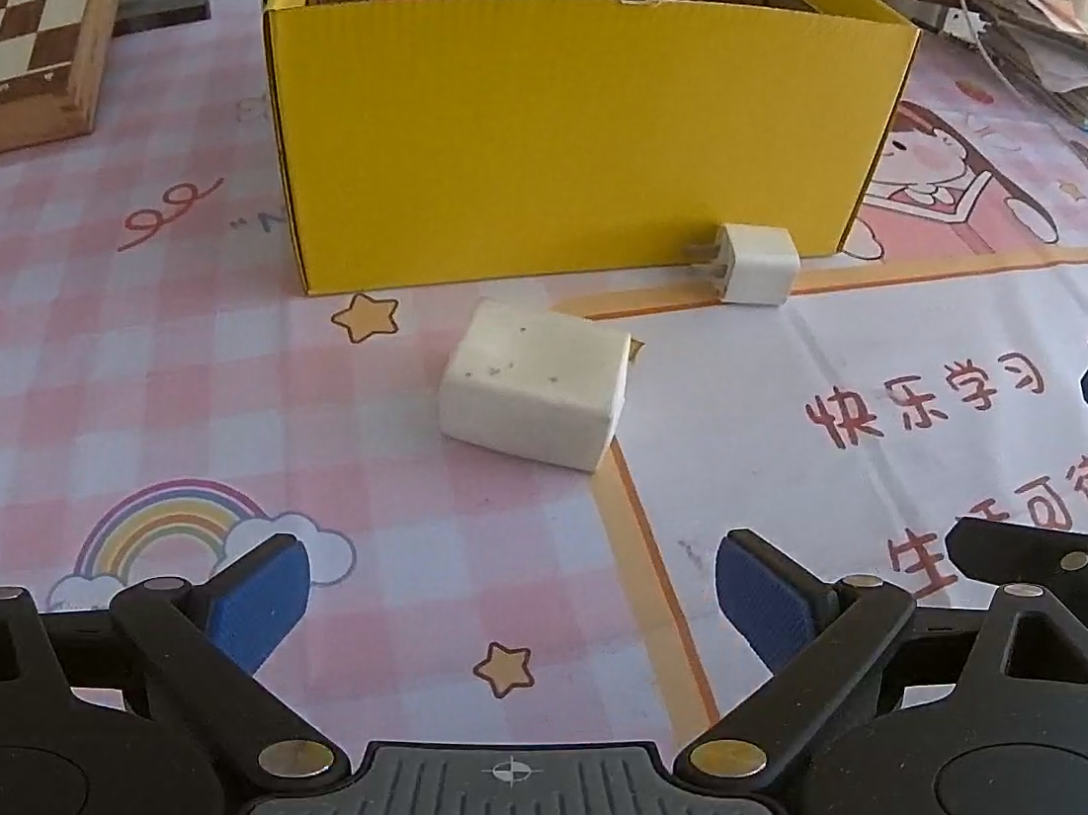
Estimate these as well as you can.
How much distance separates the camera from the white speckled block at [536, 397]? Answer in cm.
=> Roughly 21.7 cm from the viewpoint.
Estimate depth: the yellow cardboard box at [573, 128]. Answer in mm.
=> Depth: 244 mm.
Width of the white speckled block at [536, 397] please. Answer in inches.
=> I'd estimate 2.1 in.
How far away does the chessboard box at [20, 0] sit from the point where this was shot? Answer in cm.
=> 33.5 cm, roughly.
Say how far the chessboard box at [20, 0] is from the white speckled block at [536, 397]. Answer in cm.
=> The distance is about 40.3 cm.
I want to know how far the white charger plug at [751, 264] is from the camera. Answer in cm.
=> 27.6 cm or so.
